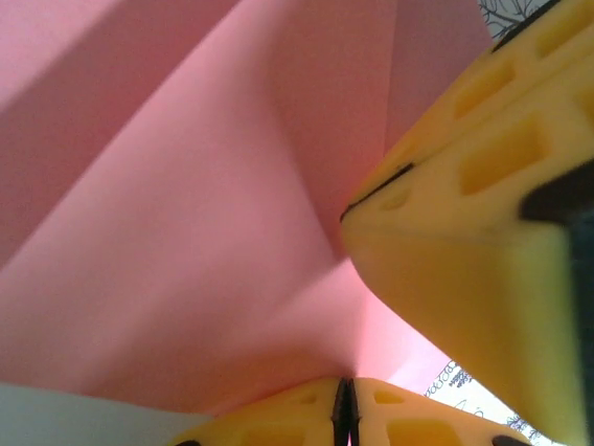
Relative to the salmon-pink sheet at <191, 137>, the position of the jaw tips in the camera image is lower.
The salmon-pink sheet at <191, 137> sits 6.4 cm from the gripper's fingertips.
